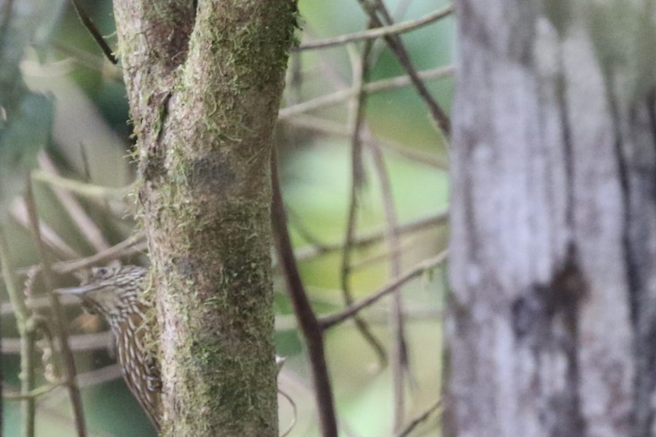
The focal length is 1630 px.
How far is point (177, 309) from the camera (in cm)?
80.5
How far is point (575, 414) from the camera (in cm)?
59.4
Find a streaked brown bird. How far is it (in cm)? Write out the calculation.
Position in the image: (128, 327)
Opposite edges: (106, 266), (160, 426)
Apparent size = sqrt((160 - 106)^2 + (426 - 266)^2) = 169 px
Real size: about 12.6 cm
Depth = focal length * real size / apparent size = 1630 * 12.6 / 169 = 121.5 cm
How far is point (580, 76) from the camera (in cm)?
58.7
